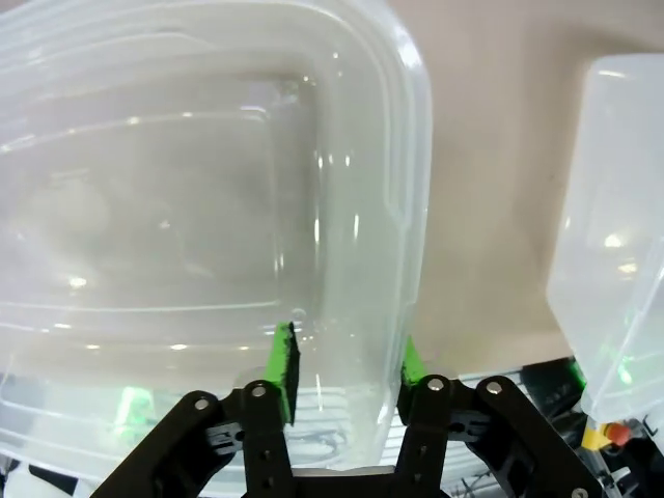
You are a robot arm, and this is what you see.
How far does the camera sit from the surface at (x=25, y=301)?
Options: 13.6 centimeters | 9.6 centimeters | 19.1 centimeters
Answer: 19.1 centimeters
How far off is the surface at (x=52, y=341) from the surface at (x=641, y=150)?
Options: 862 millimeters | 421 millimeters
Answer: 421 millimeters
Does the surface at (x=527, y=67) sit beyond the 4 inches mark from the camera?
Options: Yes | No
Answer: Yes
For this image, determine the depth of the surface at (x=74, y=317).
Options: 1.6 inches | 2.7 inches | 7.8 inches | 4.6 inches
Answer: 7.8 inches
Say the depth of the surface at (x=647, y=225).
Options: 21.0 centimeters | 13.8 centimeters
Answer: 21.0 centimeters
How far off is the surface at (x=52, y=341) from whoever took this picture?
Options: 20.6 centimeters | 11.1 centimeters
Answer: 20.6 centimeters
